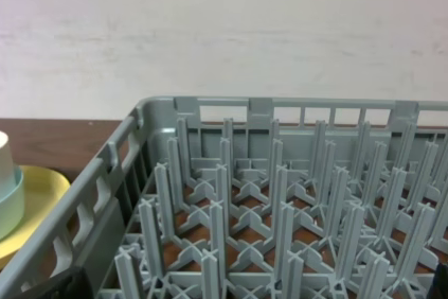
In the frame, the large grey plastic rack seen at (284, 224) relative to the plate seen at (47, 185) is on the right.
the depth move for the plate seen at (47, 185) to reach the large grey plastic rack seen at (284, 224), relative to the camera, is closer
